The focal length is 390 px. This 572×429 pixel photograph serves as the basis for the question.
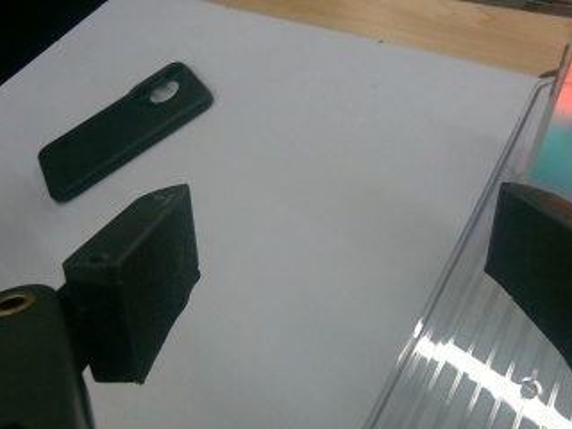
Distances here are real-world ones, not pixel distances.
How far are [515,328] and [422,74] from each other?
8.03 inches

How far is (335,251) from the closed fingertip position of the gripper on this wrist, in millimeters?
133

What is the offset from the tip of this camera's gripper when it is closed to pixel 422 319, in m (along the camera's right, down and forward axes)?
(0.056, 0.048, 0.092)

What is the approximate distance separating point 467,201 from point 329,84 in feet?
0.51

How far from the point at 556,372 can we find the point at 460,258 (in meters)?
0.07

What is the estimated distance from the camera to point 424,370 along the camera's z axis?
190 millimetres

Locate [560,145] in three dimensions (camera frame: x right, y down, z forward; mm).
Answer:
(133, -34, 178)

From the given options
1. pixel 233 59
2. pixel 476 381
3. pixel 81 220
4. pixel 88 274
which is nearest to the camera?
pixel 88 274

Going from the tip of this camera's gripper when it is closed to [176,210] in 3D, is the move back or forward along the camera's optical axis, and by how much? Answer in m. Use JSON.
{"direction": "back", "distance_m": 0.019}

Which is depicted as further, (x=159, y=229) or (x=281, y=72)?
(x=281, y=72)

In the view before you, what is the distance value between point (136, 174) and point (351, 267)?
8.15 inches

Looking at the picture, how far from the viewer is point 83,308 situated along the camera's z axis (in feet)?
0.24

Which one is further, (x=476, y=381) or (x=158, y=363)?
(x=158, y=363)

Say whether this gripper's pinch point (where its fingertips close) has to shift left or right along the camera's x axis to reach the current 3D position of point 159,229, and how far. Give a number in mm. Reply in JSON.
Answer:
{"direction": "left", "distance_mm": 44}

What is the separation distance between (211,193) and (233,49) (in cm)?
17.9

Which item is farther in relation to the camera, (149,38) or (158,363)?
(149,38)

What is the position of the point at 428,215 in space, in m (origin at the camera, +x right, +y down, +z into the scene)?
(0.088, 0.001, 0.234)

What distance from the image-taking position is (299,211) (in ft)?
0.87

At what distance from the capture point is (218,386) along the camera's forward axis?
8.68 inches

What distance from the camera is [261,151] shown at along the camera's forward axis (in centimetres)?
30.8

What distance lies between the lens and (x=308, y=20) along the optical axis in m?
0.42

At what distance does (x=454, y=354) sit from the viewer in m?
0.19

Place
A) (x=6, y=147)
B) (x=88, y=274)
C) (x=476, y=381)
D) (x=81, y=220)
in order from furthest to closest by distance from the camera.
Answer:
(x=6, y=147)
(x=81, y=220)
(x=476, y=381)
(x=88, y=274)

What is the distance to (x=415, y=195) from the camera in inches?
9.62

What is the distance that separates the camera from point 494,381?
0.18m

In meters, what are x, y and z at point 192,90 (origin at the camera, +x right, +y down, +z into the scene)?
(-0.085, -0.114, 0.362)

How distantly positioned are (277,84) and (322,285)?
195mm
